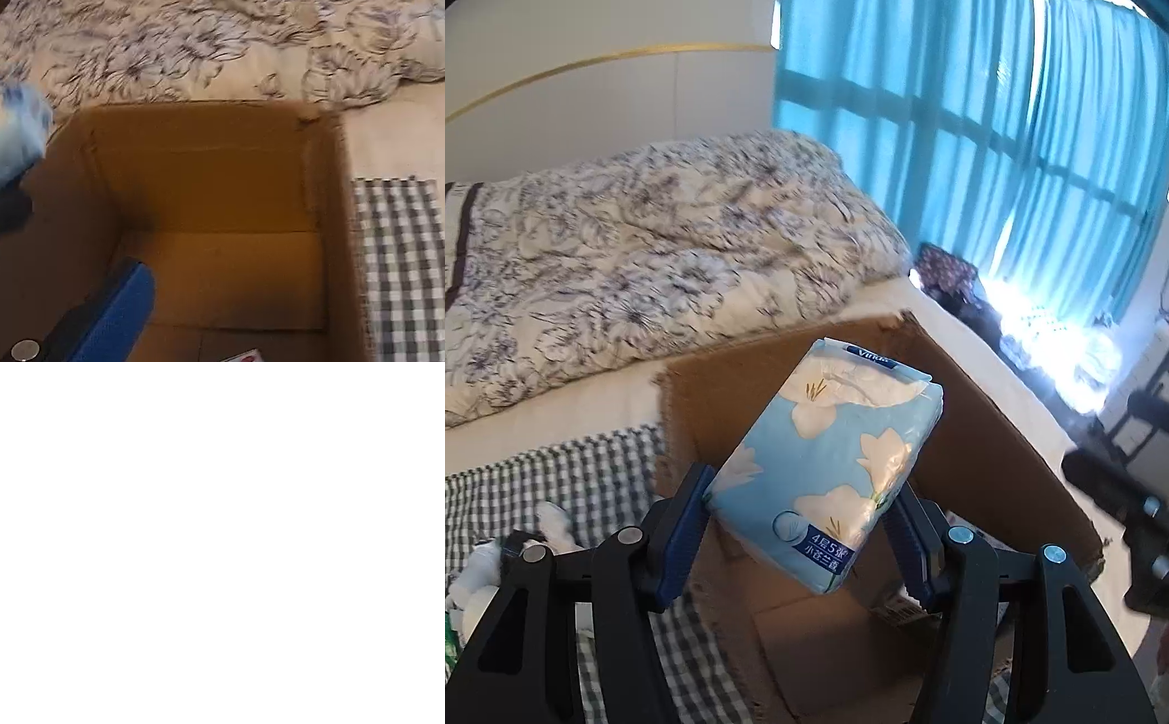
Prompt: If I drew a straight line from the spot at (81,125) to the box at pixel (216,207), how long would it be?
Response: 141 mm

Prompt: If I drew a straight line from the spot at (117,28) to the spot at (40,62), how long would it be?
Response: 138 mm

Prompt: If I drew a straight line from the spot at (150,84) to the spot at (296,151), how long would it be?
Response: 287 mm

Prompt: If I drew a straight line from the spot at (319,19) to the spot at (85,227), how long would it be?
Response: 381 mm

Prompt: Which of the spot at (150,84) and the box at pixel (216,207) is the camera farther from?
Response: The spot at (150,84)

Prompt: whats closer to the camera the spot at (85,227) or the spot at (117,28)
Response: The spot at (85,227)

